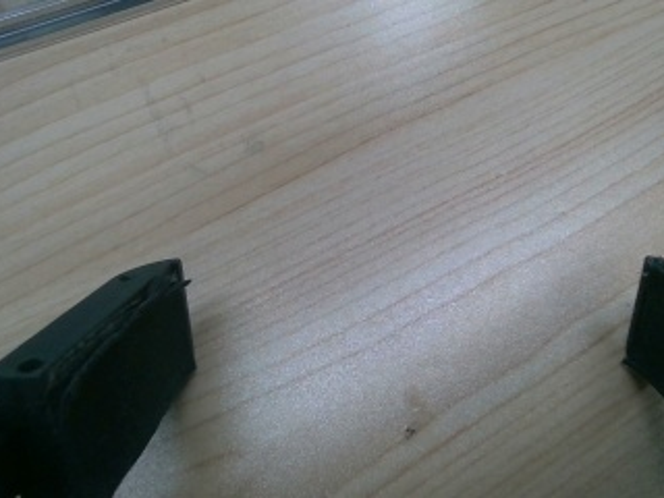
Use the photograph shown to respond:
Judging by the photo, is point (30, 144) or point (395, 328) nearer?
point (395, 328)

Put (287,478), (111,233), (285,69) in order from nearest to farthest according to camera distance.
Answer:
1. (287,478)
2. (111,233)
3. (285,69)

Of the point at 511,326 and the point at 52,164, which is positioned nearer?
the point at 511,326

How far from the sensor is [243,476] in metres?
0.088

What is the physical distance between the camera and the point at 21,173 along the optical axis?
12.4 centimetres

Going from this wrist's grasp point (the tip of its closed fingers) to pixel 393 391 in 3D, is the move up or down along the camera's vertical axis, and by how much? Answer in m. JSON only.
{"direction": "down", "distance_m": 0.022}

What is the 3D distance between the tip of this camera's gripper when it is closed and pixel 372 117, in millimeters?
46

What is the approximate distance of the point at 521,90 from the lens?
0.126m

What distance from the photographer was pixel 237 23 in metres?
0.145

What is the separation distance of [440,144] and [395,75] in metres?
0.028

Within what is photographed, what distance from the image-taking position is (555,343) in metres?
0.094

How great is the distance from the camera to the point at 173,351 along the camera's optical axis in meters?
0.081

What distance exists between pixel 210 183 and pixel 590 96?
4.28 inches

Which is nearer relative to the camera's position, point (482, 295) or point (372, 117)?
point (482, 295)

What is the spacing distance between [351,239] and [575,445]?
6.4 centimetres

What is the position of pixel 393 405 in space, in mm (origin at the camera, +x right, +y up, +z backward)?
(13, -32, -91)

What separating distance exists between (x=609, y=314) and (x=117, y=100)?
14.1 centimetres

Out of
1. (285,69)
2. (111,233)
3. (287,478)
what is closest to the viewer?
(287,478)

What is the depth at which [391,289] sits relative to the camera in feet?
0.336

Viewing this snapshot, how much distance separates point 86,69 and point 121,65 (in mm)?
10

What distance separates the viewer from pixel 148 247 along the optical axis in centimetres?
11.2

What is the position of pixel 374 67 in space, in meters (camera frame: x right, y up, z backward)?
(0.013, 0.054, -0.134)

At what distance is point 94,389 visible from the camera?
63mm

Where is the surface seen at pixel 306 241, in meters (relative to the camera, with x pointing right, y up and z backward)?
(-0.006, 0.002, -0.109)

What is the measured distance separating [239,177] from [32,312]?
57 millimetres

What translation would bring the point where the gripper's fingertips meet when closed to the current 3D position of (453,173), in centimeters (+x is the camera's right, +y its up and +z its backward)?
(1.5, 2.7, -0.3)

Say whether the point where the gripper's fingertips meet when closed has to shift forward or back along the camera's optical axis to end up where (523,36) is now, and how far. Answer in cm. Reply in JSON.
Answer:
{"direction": "forward", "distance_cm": 2.3}
